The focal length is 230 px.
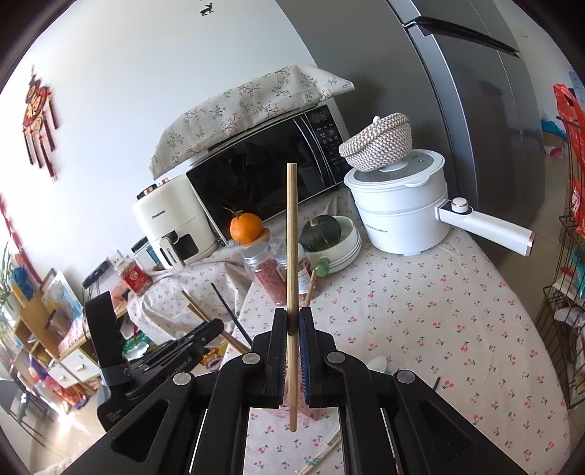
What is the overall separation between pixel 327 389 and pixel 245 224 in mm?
487

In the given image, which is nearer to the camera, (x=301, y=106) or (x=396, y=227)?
(x=396, y=227)

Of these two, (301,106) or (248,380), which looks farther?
(301,106)

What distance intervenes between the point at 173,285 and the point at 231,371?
0.715 meters

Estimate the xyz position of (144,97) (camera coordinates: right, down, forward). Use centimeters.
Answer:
(-63.2, -67.4, 61.3)

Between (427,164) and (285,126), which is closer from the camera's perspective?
(427,164)

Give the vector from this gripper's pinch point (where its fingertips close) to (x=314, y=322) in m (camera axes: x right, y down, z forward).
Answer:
(0.040, 0.092, 0.300)

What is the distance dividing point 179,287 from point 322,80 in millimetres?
758

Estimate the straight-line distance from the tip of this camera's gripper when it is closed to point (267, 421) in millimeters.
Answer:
278

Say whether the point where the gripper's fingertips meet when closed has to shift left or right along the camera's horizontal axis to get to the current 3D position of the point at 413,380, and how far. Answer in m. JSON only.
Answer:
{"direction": "right", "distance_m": 0.040}

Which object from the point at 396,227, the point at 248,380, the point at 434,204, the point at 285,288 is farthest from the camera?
the point at 285,288

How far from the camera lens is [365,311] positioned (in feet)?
1.298

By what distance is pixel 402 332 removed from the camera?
1.064 feet

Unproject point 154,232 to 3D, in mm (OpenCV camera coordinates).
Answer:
(-450, -78, 623)

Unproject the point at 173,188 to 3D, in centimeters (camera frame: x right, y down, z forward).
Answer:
(-37.4, -21.2, 60.2)

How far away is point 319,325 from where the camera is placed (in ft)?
1.368

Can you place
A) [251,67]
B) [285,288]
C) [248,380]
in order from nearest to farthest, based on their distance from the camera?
[248,380]
[285,288]
[251,67]

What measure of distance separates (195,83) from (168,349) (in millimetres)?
960

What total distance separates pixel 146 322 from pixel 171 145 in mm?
609

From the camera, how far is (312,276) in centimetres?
43.2

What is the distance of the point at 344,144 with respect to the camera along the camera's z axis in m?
0.417

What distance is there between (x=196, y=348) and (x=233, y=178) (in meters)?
0.501

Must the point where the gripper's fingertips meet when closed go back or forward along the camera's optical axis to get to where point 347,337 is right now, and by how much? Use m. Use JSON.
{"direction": "forward", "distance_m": 0.237}

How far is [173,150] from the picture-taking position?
0.460 meters

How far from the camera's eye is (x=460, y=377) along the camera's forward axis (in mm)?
211

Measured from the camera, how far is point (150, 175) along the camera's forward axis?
766mm

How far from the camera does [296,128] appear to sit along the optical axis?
21.36 inches
